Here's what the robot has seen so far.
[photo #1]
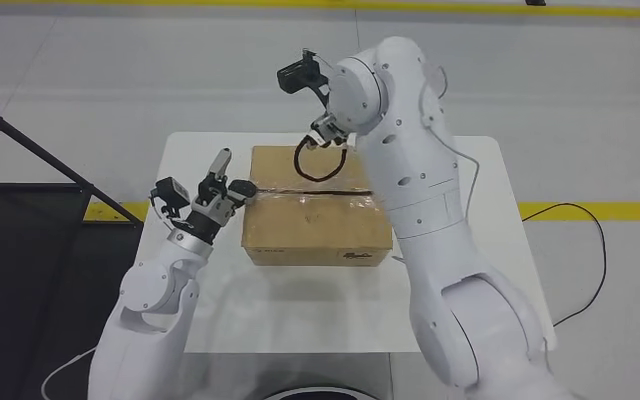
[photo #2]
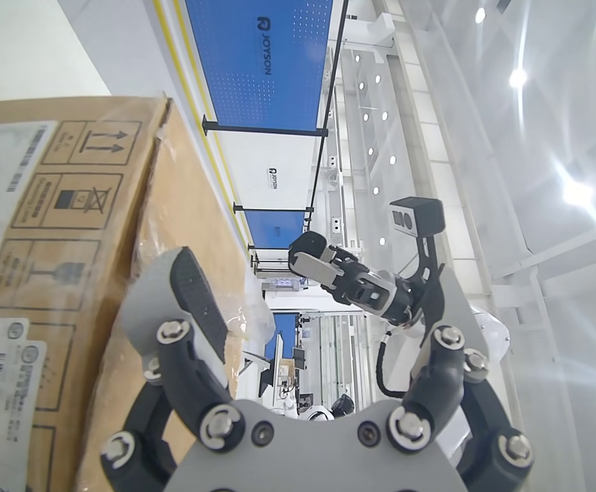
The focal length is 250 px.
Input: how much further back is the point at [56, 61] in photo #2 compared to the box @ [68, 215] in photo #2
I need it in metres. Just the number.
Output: 0.13
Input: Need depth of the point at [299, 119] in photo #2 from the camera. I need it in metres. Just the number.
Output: 2.36
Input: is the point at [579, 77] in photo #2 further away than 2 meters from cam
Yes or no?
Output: Yes
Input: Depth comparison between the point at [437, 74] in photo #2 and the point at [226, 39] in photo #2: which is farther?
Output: point at [437, 74] in photo #2
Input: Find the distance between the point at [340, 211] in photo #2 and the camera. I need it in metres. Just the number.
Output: 9.14
